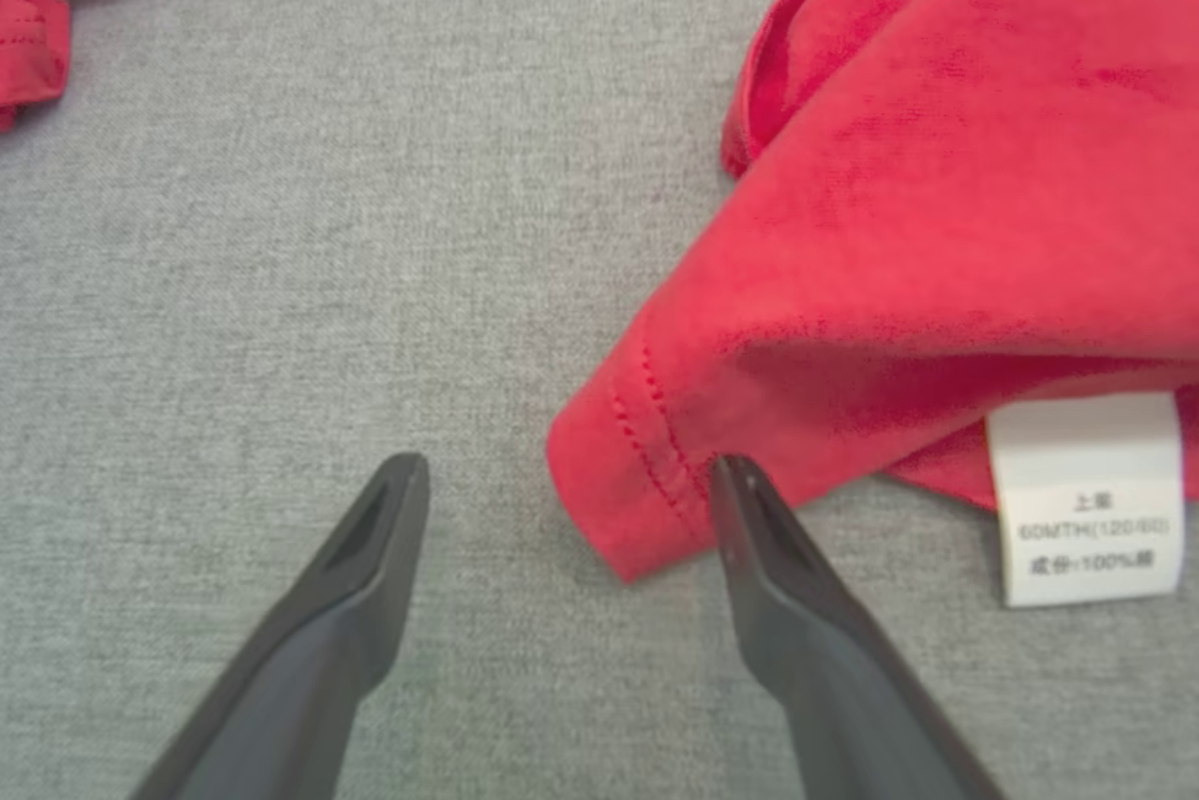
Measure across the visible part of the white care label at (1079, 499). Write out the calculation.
True size ≈ 2.8 cm
Opposite edges: (997, 508), (1183, 490)
Size in the image = sqrt((1183 - 997)^2 + (508 - 490)^2) = 187 px
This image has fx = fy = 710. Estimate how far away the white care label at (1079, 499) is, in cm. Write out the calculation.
Distance from the camera = focal length * true size / size in the image = 710 * 2.8 / 187 = 10.6 cm
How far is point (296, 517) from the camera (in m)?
0.122
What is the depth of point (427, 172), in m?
0.149
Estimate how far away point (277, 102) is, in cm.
16.2
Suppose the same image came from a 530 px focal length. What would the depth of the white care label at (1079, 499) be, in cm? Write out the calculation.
Distance from the camera = focal length * true size / size in the image = 530 * 2.8 / 187 = 7.9 cm
